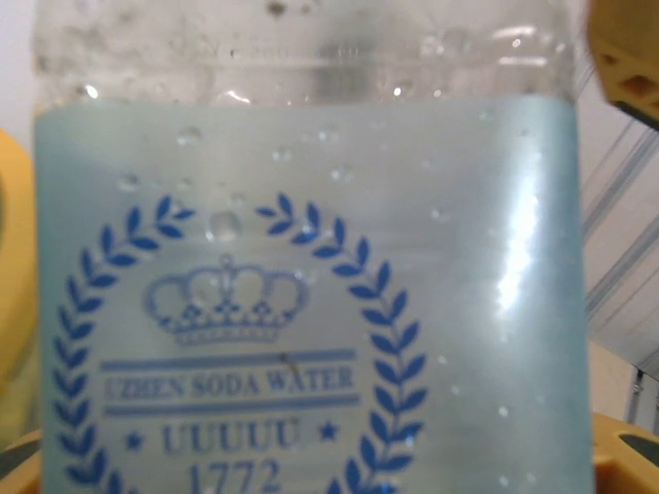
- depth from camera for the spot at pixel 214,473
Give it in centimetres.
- ~5.1 centimetres.
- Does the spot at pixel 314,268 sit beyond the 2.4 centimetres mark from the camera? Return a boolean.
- True
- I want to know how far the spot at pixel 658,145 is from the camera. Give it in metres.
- ~0.513 metres.
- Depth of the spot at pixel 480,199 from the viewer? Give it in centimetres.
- ~5.7 centimetres.
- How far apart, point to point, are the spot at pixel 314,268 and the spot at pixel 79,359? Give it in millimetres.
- ~33 millimetres.
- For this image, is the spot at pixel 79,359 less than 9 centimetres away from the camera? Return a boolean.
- True
